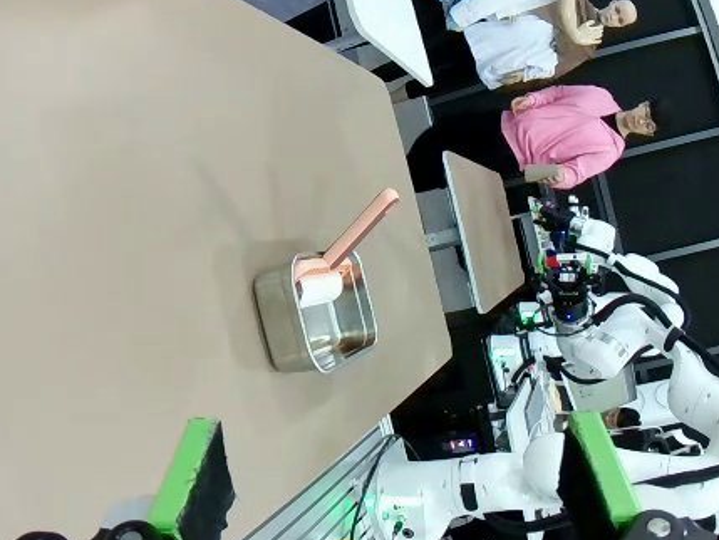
pixel (639, 89) vs pixel (76, 158) closest:
pixel (76, 158)
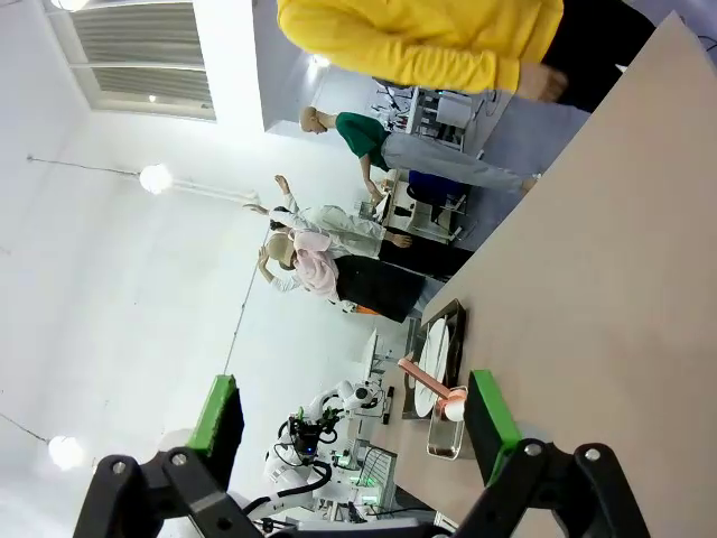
the table at (605, 281) vs pixel (707, 258) closest:
pixel (707, 258)
